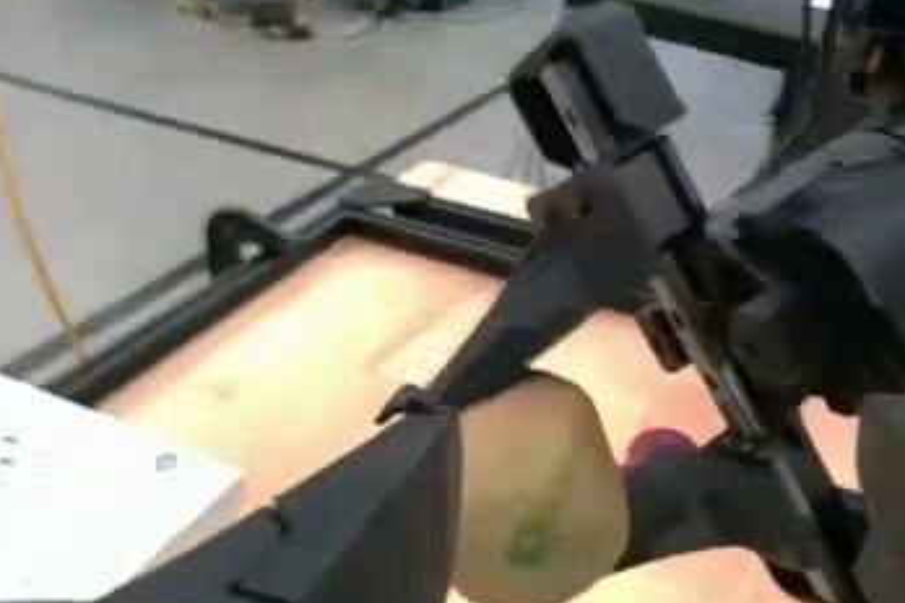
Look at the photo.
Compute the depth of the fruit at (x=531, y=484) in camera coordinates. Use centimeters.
17.4 cm

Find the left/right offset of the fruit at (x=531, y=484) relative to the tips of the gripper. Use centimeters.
left 2.0 cm

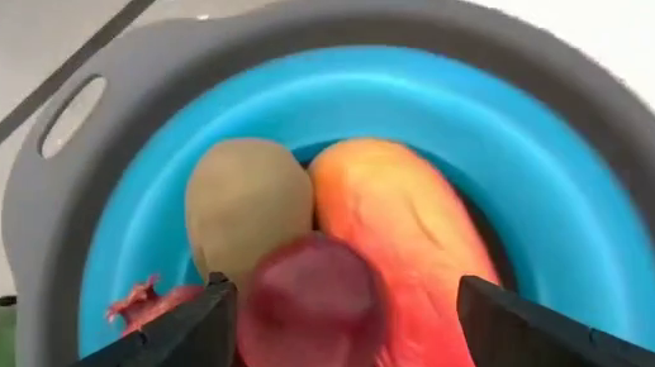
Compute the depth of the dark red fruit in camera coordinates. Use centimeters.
10.9 cm

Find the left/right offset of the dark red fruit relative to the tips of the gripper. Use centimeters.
left 0.9 cm

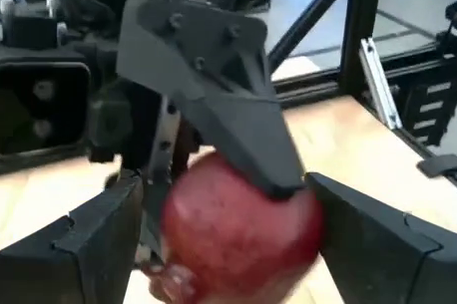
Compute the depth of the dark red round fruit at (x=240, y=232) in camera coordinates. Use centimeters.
7.8 cm

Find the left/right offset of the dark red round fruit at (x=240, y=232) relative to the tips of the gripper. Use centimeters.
right 0.2 cm

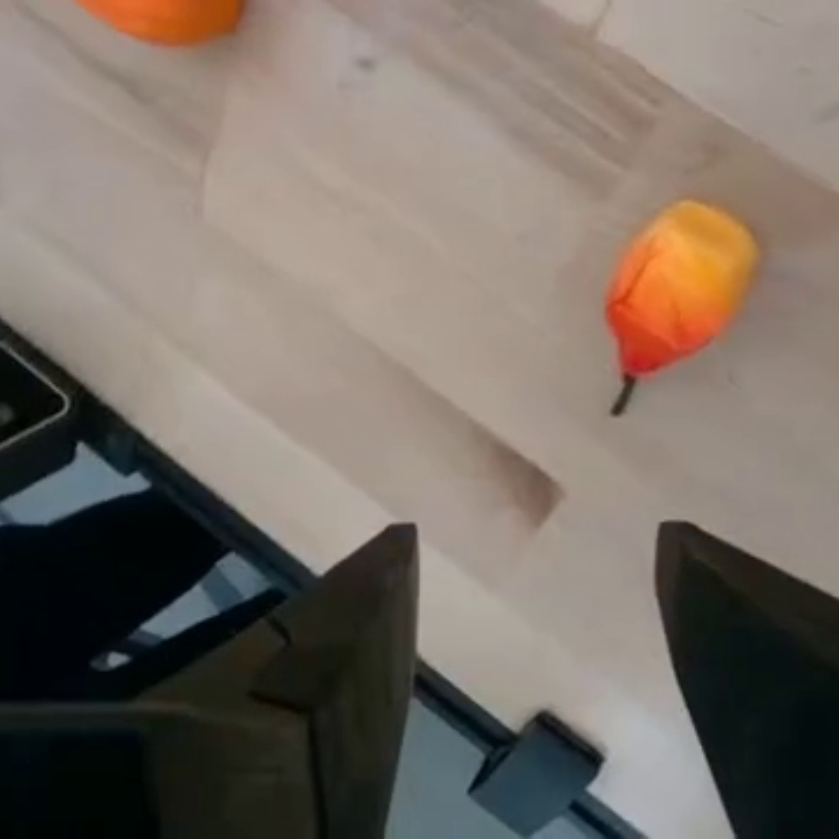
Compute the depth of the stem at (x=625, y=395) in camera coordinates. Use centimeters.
17.6 cm

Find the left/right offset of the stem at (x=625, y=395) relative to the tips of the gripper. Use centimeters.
right 2.8 cm

